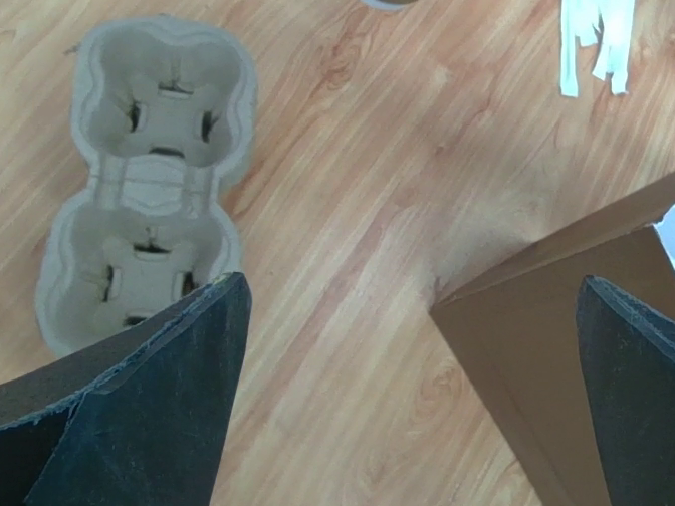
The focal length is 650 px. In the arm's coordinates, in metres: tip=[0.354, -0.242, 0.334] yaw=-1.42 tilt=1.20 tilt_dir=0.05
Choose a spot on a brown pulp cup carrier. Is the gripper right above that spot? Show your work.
Brown pulp cup carrier: at (145, 238)
Going straight down, the gripper lands at: (287, 378)
Error right in the image ≈ -0.097 m
Error up in the image ≈ 0.076 m
Image right, in the arm's axes = (cos(yaw), sin(yaw)) = (cos(-1.42), sin(-1.42)) = (0.150, -0.989)
Image up, in the arm's axes = (-sin(yaw), cos(yaw)) = (0.989, 0.150)
Move = error right * image right + error up * image up = -0.097 * (0.150, -0.989) + 0.076 * (0.989, 0.150) = (0.061, 0.107) m
New position = tip + move = (0.354, -0.242) + (0.061, 0.107) = (0.415, -0.135) m
Distance to move = sqrt(0.061^2 + 0.107^2) = 0.123 m
Lined up (within 0.02 m)? 0.123 >= 0.02, so no
